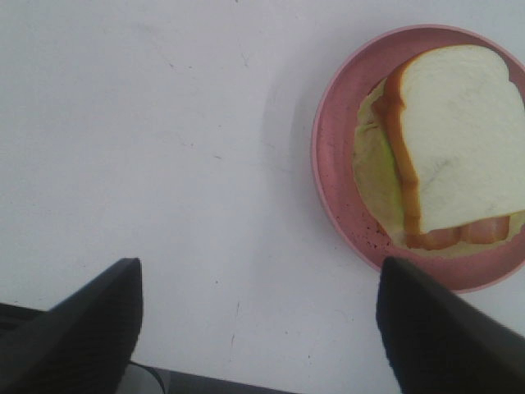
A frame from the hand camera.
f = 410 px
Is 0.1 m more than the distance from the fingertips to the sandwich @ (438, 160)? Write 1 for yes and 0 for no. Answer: 0
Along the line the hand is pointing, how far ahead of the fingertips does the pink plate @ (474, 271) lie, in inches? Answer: About 7.0 in along the axis.
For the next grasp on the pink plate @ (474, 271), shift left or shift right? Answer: Right, that's it.
